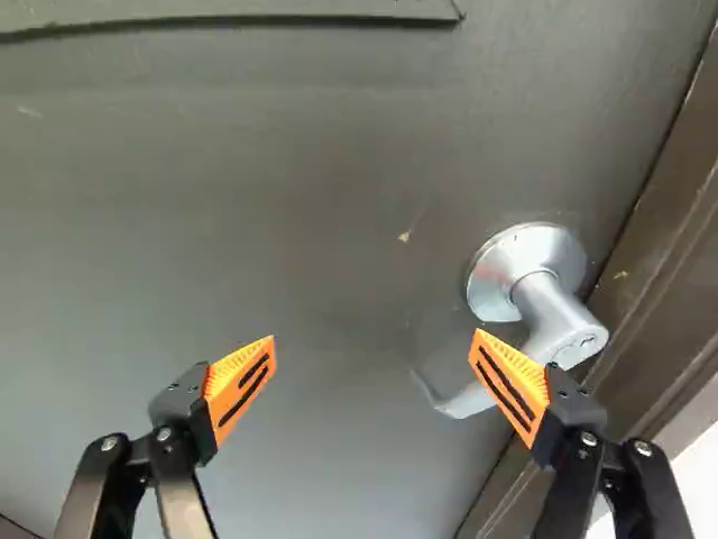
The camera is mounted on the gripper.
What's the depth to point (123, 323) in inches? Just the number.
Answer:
9
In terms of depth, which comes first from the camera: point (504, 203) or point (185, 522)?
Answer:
point (185, 522)
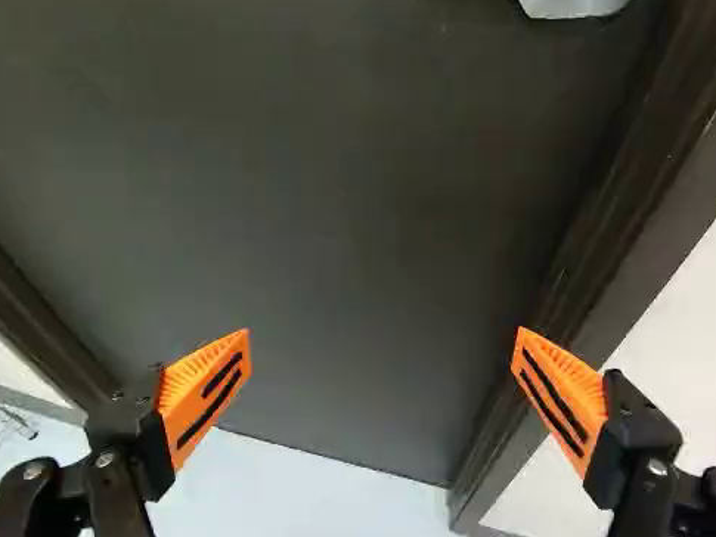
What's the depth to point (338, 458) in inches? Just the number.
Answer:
35
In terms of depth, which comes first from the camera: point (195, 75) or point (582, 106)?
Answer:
point (582, 106)
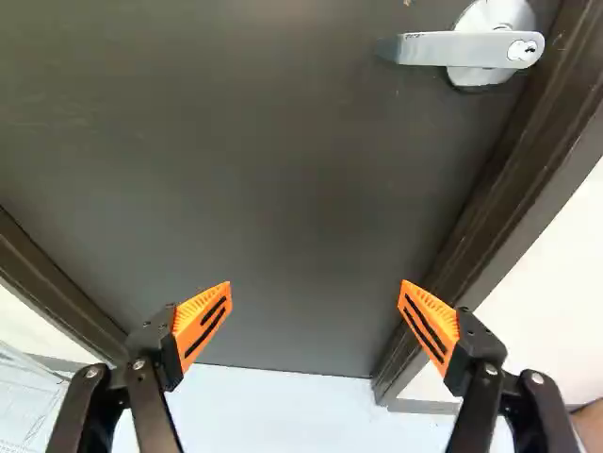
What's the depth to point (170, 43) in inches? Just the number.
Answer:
10
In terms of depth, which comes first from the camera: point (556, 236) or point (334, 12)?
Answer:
point (334, 12)
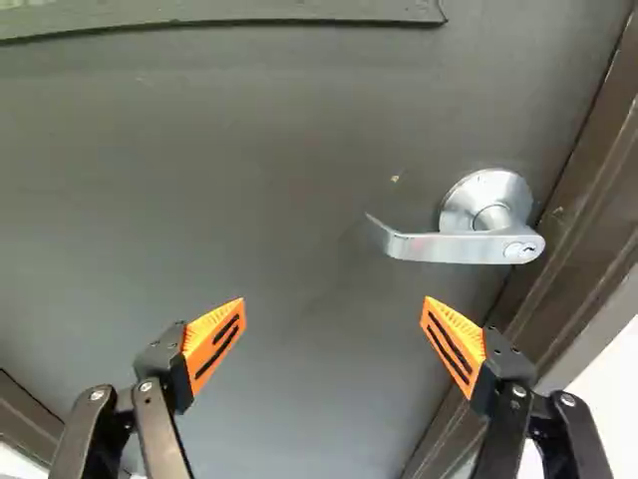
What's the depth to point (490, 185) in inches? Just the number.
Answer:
9
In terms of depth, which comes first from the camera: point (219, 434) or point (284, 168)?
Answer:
point (284, 168)
